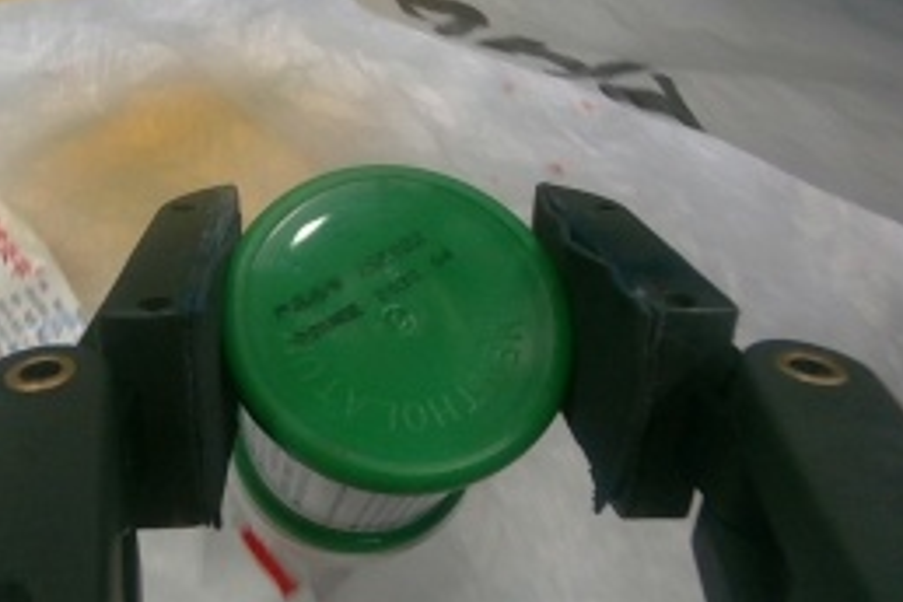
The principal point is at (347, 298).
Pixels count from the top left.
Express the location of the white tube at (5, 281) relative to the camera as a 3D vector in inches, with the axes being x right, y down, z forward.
[-2.8, -0.1, 6.2]

